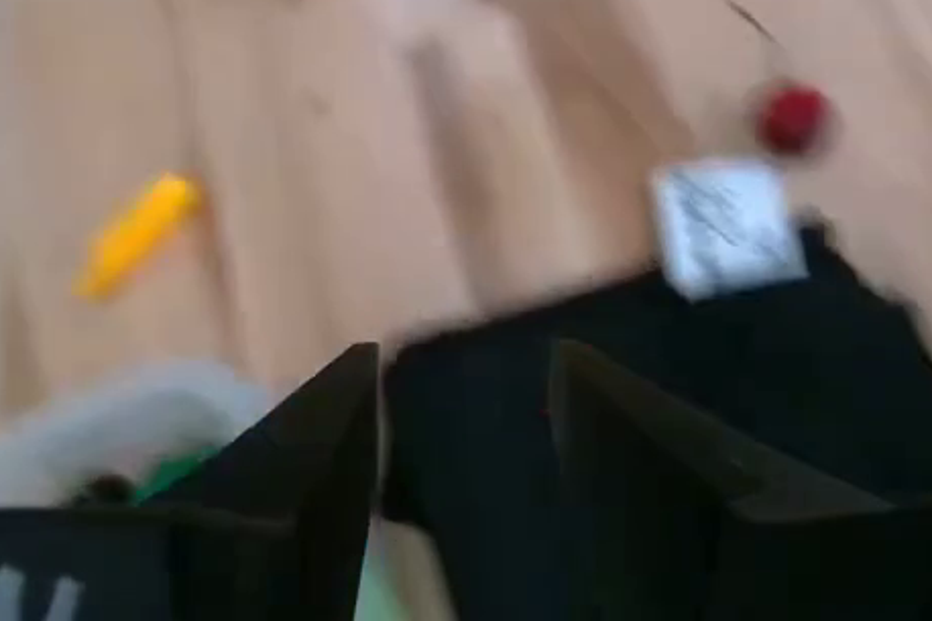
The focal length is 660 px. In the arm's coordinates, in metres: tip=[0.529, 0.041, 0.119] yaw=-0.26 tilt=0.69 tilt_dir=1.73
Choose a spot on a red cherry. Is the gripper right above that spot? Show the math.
Red cherry: at (796, 110)
Where the gripper would land: (553, 400)
Error right in the image ≈ 0.079 m
Error up in the image ≈ 0.086 m
Image right, in the arm's axes = (cos(yaw), sin(yaw)) = (cos(-0.26), sin(-0.26)) = (0.966, -0.257)
Image up, in the arm's axes = (-sin(yaw), cos(yaw)) = (0.257, 0.966)
Move = error right · image right + error up · image up = 0.079 · (0.966, -0.257) + 0.086 · (0.257, 0.966) = (0.098, 0.063) m
Goal = tip + move = (0.529, 0.041) + (0.098, 0.063) = (0.627, 0.104) m
Distance to move = √(0.098² + 0.063²) = 0.117 m
Lined up (within 0.02 m)? 0.117 ≥ 0.02, so no
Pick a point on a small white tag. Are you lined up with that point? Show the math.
Small white tag: at (729, 237)
Where the gripper would land: (553, 400)
Error right in the image ≈ 0.057 m
Error up in the image ≈ 0.049 m
Image right, in the arm's axes = (cos(yaw), sin(yaw)) = (cos(-0.26), sin(-0.26)) = (0.966, -0.257)
Image up, in the arm's axes = (-sin(yaw), cos(yaw)) = (0.257, 0.966)
Move = error right · image right + error up · image up = 0.057 · (0.966, -0.257) + 0.049 · (0.257, 0.966) = (0.068, 0.033) m
Goal = tip + move = (0.529, 0.041) + (0.068, 0.033) = (0.597, 0.074) m
Distance to move = √(0.068² + 0.033²) = 0.076 m
Lined up (within 0.02 m)? 0.076 ≥ 0.02, so no
